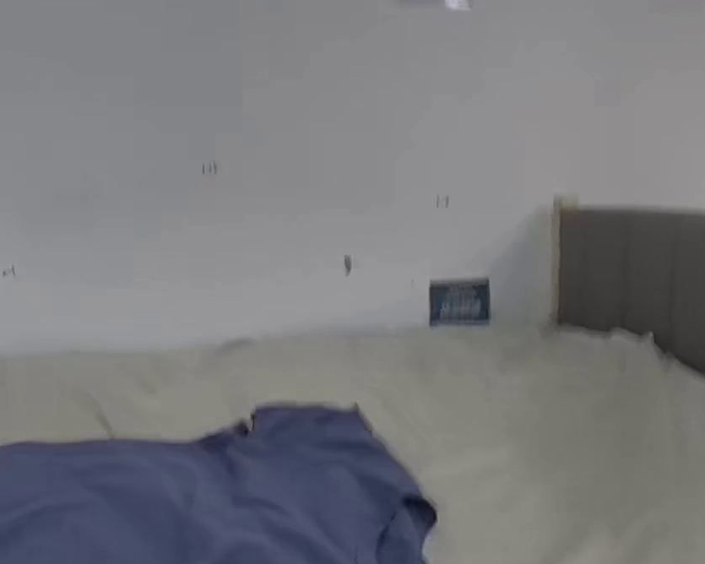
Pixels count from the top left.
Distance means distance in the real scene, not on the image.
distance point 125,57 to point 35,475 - 114.1 cm
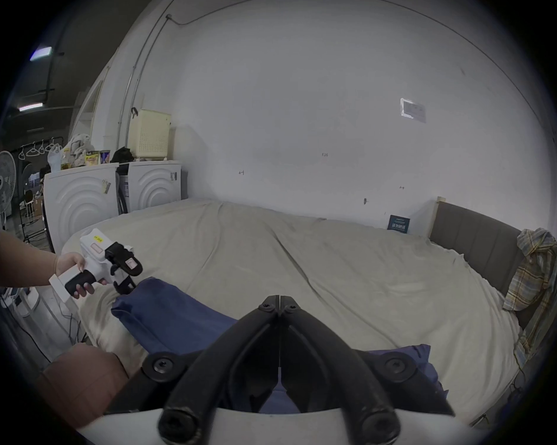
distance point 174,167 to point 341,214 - 145.2 cm
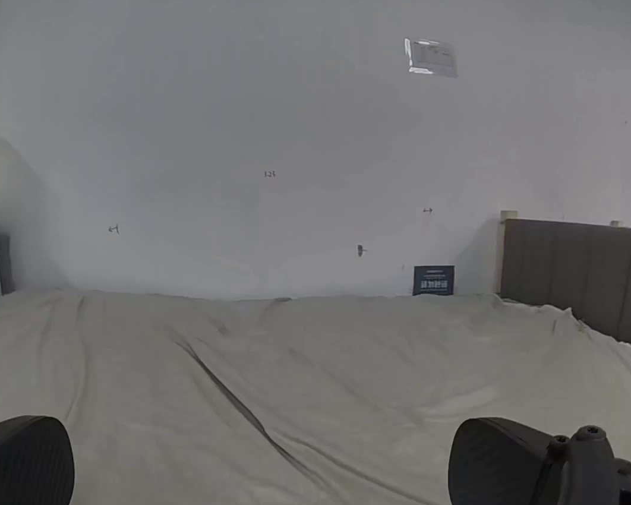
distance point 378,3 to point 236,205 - 105.8 cm
